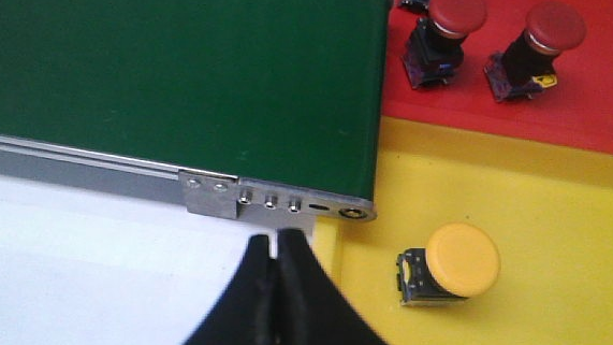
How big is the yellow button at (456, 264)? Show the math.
Real size ~ 3.7 cm
Edges: (438, 283), (486, 235)
Size in the image = sqrt((486 - 438)**2 + (283 - 235)**2) = 68 px
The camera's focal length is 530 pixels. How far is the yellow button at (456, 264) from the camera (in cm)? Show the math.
Distance from the camera = focal length * real size / size in the image = 530 * 3.7 / 68 = 28.8 cm
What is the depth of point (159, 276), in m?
0.336
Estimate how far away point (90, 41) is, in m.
0.329
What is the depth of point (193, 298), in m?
0.332
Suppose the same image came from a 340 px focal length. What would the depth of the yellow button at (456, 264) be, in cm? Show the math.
Distance from the camera = focal length * real size / size in the image = 340 * 3.7 / 68 = 18.5 cm
